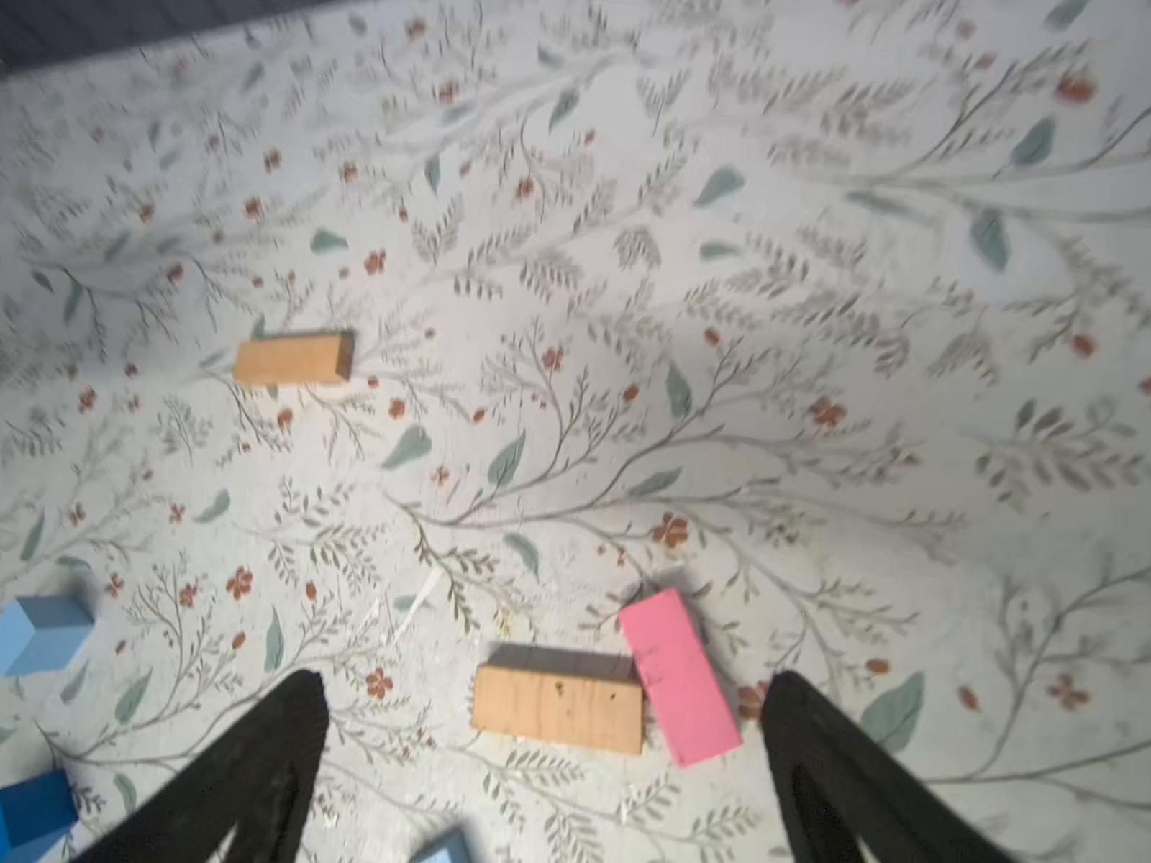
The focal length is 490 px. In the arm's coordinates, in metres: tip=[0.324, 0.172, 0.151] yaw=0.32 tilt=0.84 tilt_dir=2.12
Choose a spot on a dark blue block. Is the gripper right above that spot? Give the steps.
Dark blue block: at (21, 822)
Going straight down, the gripper lands at: (614, 643)
Error right in the image ≈ -0.304 m
Error up in the image ≈ -0.081 m
Image right, in the arm's axes = (cos(yaw), sin(yaw)) = (cos(0.32), sin(0.32)) = (0.949, 0.315)
Image up, in the arm's axes = (-sin(yaw), cos(yaw)) = (-0.315, 0.949)
Move = error right × image right + error up × image up = -0.304 × (0.949, 0.315) + (-0.081) × (-0.315, 0.949) = (-0.263, -0.173) m
Goal = tip + move = (0.324, 0.172) + (-0.263, -0.173) = (0.061, -0.001) m
Distance to move = √((-0.263)² + (-0.173)²) = 0.315 m
Lined up (within 0.02 m)? 0.315 ≥ 0.02, so no
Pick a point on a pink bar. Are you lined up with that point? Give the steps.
Pink bar: at (693, 711)
Going straight down, the gripper lands at: (614, 643)
Error right in the image ≈ 0.032 m
Error up in the image ≈ -0.023 m
Image right, in the arm's axes = (cos(yaw), sin(yaw)) = (cos(0.32), sin(0.32)) = (0.949, 0.315)
Image up, in the arm's axes = (-sin(yaw), cos(yaw)) = (-0.315, 0.949)
Move = error right × image right + error up × image up = 0.032 × (0.949, 0.315) + (-0.023) × (-0.315, 0.949) = (0.038, -0.012) m
Goal = tip + move = (0.324, 0.172) + (0.038, -0.012) = (0.362, 0.160) m
Distance to move = √(0.038² + (-0.012)²) = 0.040 m
Lined up (within 0.02 m)? 0.040 ≥ 0.02, so no
